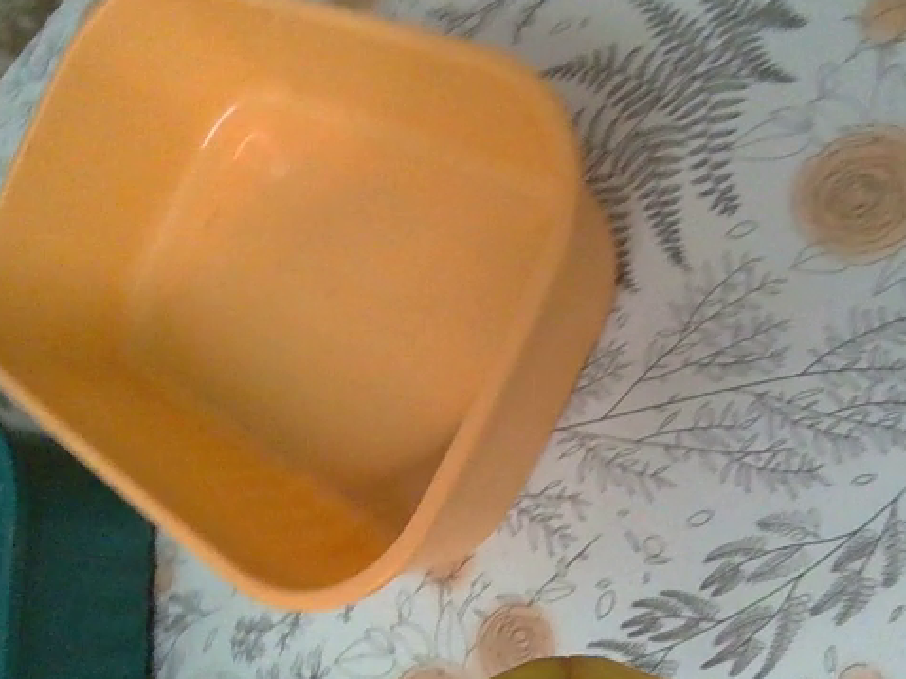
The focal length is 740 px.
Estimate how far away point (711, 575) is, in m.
0.216
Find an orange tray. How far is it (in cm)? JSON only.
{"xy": [271, 283], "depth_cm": 30.3}
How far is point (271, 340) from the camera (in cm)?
29.8
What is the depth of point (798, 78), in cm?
23.0
